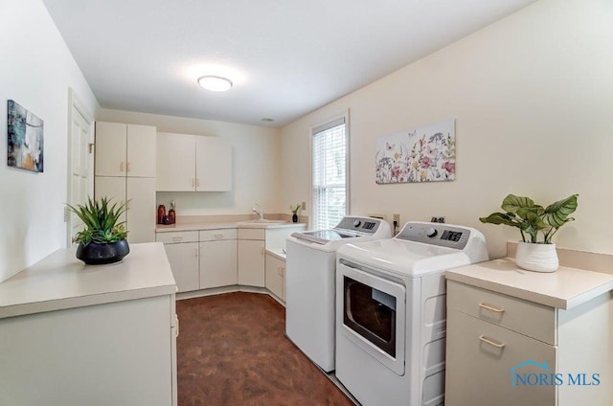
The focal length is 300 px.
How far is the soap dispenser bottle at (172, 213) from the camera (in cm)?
396.7
